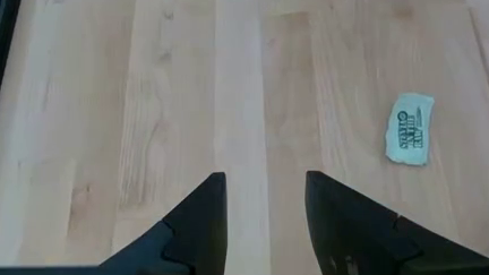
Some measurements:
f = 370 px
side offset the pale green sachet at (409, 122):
0.135 meters to the right
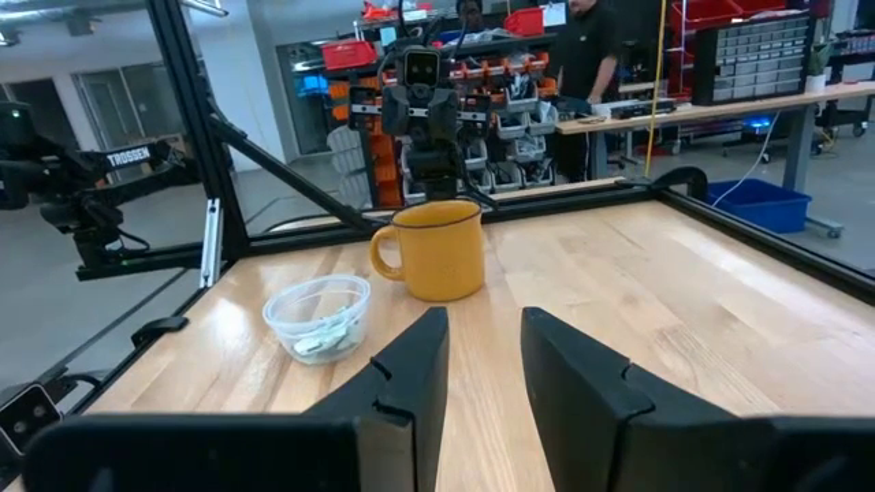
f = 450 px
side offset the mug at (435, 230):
0.016 meters to the left
